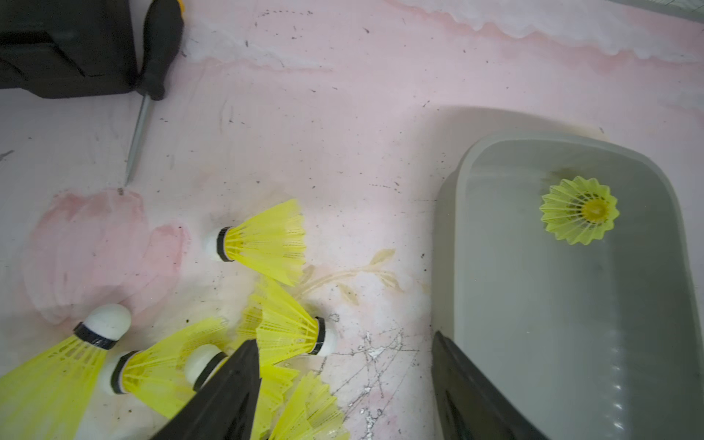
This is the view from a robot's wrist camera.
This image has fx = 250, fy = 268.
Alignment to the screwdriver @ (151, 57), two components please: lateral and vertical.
16.0 cm left and 10.4 cm up
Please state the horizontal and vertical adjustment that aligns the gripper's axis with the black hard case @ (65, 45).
18.1 cm left and 10.7 cm up
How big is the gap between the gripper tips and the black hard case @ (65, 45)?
24.4 cm
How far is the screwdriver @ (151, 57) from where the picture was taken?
20.3 cm
